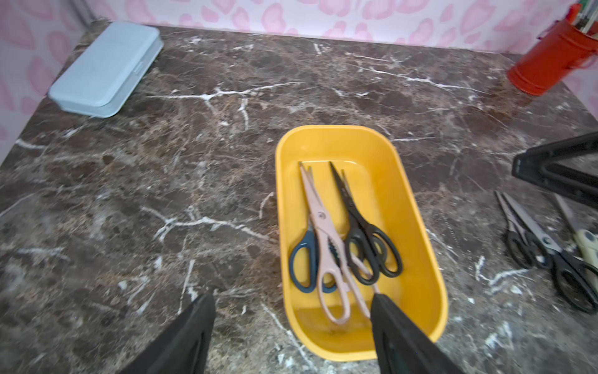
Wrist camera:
- Can the hand, opened 20 cm, get around the storage box at [92, 90]? Return a boolean.
- true
- Could you work out the distance between the black-handled steel scissors at [370, 239] and the blue scissors at [308, 243]?
- 8.1 cm
- The storage box at [92, 90] — how long is it?
- 19.8 cm
